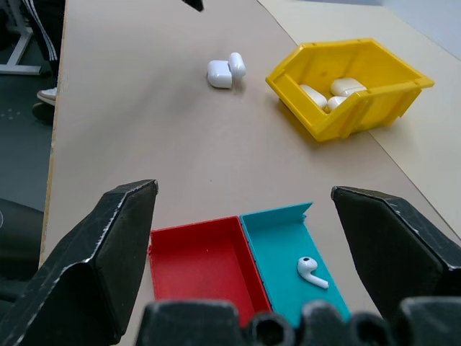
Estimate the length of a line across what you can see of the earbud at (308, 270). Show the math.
Real size ≈ 2.5 cm
Opposite edges: (301, 257), (317, 285)
Apparent size = √((317 − 301)² + (285 − 257)²) = 32 px
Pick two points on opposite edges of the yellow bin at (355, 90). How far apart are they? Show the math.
Real size ≈ 15.3 cm
Opposite edges: (312, 43), (387, 125)
Apparent size = √((387 − 312)² + (125 − 43)²) = 111 px
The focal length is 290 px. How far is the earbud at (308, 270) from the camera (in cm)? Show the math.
Depth = focal length × real size ÷ apparent size = 290 × 2.5 ÷ 32 = 22.7 cm
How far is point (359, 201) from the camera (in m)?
0.09
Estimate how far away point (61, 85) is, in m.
0.36
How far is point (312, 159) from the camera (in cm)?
33.5
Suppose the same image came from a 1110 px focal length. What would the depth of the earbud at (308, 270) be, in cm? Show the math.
Depth = focal length × real size ÷ apparent size = 1110 × 2.5 ÷ 32 = 86.7 cm
